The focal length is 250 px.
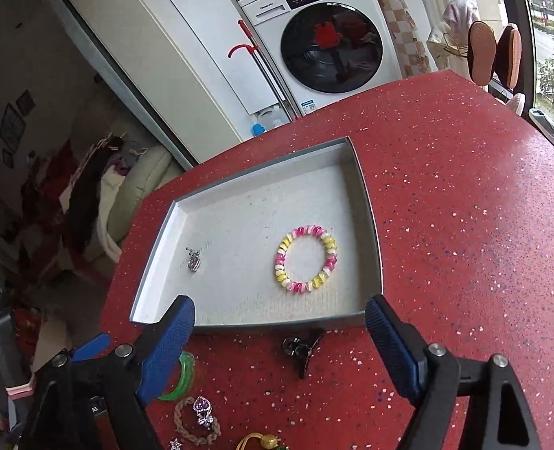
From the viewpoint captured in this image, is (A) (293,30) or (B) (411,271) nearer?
(B) (411,271)

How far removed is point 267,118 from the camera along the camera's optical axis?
1.289 m

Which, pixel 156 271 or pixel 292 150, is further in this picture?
pixel 292 150

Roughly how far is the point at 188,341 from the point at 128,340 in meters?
0.136

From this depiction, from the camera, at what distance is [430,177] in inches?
9.05

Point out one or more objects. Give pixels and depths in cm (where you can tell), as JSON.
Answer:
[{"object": "shallow grey box", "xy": [367, 215]}, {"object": "green bangle", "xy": [183, 378]}, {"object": "heart pendant", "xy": [193, 264], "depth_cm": 30.4}, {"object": "braided brown ring", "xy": [196, 423]}, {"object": "pink-yellow coil bracelet", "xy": [306, 258]}]

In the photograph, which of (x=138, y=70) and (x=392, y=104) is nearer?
(x=392, y=104)

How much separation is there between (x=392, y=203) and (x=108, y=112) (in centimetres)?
169.4

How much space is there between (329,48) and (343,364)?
1.239 m

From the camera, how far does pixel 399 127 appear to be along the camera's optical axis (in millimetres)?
299

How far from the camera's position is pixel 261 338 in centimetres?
21.3

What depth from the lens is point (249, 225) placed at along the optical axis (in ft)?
1.011

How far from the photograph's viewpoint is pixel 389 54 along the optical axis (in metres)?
0.932

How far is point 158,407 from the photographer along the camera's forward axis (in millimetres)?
204

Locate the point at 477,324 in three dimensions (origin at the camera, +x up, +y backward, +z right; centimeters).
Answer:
(-7.3, -13.1, 15.0)

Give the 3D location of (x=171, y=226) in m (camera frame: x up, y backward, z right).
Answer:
(-0.001, -0.367, -0.165)

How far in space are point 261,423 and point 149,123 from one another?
3.960ft

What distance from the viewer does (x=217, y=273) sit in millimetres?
283
